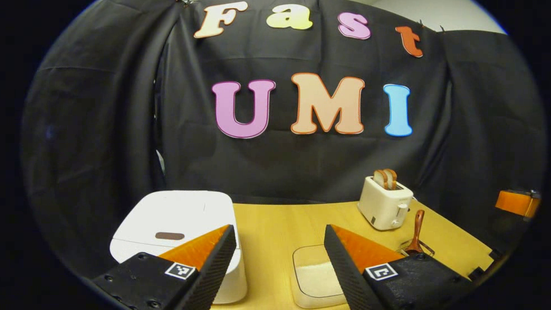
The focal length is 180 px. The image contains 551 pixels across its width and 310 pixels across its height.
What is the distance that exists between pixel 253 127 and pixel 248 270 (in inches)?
23.89

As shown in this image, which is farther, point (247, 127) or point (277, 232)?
point (247, 127)

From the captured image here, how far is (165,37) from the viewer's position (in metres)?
0.575

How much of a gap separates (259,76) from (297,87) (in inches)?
6.94

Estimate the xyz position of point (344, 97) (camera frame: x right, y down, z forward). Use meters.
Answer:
(0.297, -0.282, 0.695)

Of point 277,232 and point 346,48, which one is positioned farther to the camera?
point 346,48

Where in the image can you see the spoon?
[417,232]

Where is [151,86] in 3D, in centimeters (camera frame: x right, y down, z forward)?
(-57.6, -35.4, 61.8)

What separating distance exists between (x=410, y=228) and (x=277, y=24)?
1.127 m

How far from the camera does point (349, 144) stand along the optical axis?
0.751 metres

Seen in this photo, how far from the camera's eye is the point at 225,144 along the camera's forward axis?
30.61 inches

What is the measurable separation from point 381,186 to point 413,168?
338 mm

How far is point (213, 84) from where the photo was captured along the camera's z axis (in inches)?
28.70

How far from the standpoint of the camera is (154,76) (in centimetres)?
62.0

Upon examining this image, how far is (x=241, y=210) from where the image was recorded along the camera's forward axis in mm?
653

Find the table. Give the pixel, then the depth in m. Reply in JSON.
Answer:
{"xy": [272, 226], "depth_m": 0.556}

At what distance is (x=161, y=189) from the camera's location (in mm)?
759

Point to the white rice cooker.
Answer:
[177,220]

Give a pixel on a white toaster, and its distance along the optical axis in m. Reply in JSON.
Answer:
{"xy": [385, 203], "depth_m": 0.458}

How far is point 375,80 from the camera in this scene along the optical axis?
664 mm
